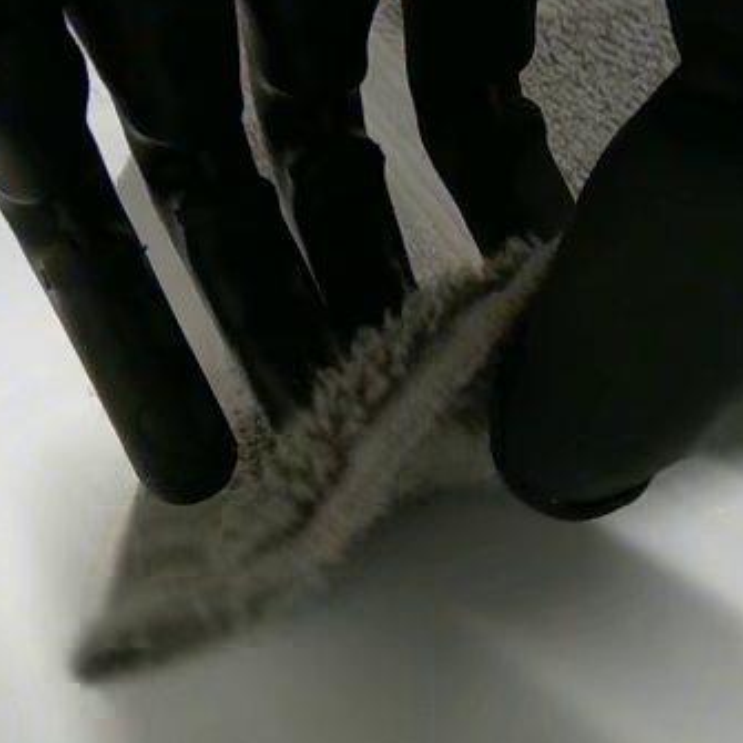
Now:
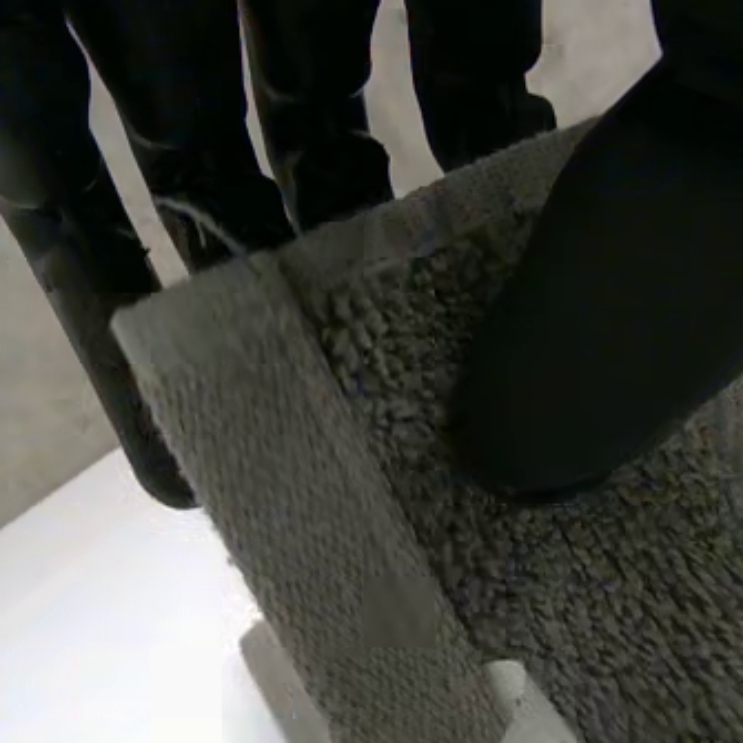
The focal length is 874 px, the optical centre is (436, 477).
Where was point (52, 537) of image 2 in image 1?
out of view
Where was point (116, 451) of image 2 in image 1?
out of view
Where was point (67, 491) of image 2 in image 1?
out of view
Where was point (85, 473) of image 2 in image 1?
out of view
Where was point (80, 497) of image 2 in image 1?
out of view
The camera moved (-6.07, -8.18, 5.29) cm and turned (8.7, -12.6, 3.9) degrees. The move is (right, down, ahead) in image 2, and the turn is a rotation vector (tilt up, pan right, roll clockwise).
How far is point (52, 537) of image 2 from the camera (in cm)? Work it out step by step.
In image 1: out of view, so can't triangulate
Depth by eye ≈ 58.7 cm
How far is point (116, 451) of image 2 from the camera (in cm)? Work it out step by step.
In image 1: out of view, so can't triangulate
Depth by eye ≈ 66.1 cm
